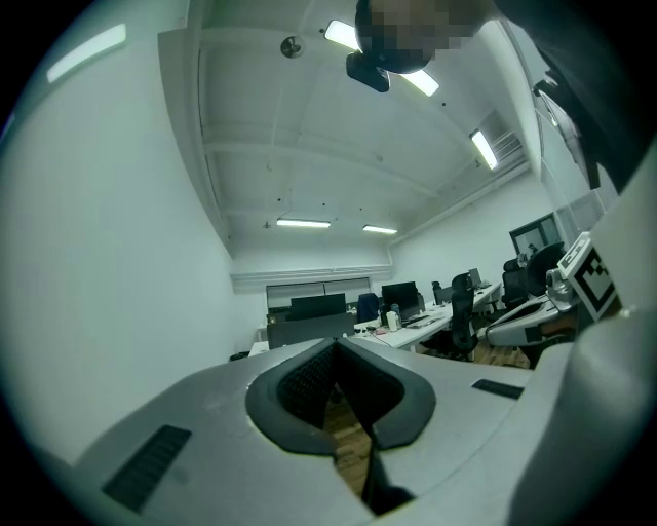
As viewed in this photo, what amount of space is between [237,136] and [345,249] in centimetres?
397.7

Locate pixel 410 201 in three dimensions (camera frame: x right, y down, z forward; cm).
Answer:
(214.6, -168.5, 385.9)

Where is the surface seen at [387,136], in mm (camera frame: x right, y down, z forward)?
(905, -2082, 2045)

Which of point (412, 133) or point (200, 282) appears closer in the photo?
point (200, 282)

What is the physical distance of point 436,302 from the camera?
2.11 metres

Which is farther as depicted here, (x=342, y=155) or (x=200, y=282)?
(x=342, y=155)

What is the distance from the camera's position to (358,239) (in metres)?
5.22

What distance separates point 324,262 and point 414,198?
10.099 ft

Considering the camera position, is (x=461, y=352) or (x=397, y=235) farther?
(x=397, y=235)

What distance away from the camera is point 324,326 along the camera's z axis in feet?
4.59

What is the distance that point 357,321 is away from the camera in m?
2.27

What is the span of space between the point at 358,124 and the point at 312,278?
3.71 meters

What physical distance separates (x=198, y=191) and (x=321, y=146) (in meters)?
2.06

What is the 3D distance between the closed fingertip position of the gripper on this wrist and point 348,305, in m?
4.74

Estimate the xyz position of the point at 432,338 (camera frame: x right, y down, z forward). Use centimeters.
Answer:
(109.6, 82.9, 142.3)

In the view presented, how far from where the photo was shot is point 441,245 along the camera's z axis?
12.521 ft

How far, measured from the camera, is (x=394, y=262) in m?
5.30

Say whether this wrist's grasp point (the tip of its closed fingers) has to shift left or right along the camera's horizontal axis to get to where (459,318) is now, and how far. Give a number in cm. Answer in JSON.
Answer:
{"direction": "right", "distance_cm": 127.7}

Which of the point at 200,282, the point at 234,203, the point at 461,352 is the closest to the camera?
the point at 461,352

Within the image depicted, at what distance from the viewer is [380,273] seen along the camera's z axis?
17.563ft

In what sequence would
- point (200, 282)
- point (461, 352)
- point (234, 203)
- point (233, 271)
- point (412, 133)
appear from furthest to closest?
point (233, 271)
point (234, 203)
point (412, 133)
point (200, 282)
point (461, 352)

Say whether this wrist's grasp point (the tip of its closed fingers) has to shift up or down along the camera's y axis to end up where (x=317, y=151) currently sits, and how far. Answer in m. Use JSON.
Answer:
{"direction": "up", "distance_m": 1.831}

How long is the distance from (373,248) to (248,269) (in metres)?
4.00

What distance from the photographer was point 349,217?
4177 millimetres

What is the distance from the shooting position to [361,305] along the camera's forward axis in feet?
7.73

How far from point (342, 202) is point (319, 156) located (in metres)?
1.54

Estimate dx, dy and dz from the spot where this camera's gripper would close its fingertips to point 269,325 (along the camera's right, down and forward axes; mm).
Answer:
(-545, 481, 1111)
